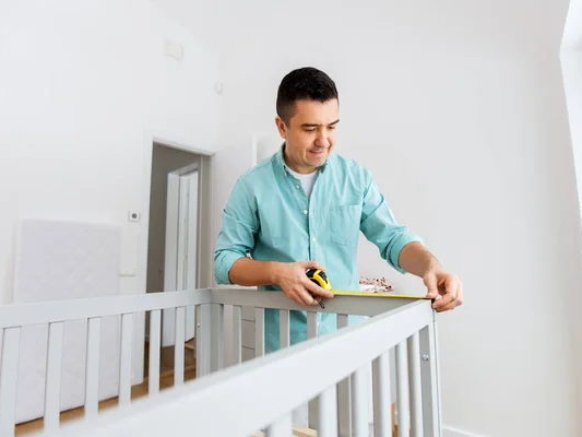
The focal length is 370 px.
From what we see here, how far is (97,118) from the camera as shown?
2.56 m

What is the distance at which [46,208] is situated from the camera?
2273 mm

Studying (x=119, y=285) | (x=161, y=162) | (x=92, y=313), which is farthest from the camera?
(x=161, y=162)

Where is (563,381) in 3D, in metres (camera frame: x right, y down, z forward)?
(1.16, 0.69, 1.57)

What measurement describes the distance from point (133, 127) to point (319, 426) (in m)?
2.84

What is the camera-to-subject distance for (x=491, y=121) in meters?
1.82

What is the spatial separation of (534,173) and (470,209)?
314 mm

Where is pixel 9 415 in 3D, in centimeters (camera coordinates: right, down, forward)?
(-58, 40, 74)

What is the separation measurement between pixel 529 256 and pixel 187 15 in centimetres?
306

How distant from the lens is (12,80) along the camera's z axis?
7.18 ft

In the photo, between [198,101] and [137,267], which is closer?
[137,267]

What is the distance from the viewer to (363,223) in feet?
3.55

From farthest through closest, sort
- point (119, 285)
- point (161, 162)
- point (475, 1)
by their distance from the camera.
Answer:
point (161, 162), point (119, 285), point (475, 1)

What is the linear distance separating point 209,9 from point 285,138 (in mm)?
2678

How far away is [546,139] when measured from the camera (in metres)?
1.66

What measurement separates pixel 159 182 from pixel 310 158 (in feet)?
11.9

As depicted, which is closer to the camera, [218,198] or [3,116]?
[3,116]

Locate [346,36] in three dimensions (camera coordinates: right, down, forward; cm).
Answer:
(38, -124, 250)

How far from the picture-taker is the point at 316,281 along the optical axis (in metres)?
0.79

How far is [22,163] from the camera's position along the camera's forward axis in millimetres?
2207

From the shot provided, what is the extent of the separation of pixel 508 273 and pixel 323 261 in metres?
1.19

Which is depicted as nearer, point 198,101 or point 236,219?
point 236,219

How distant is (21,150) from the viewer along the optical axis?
2205 mm
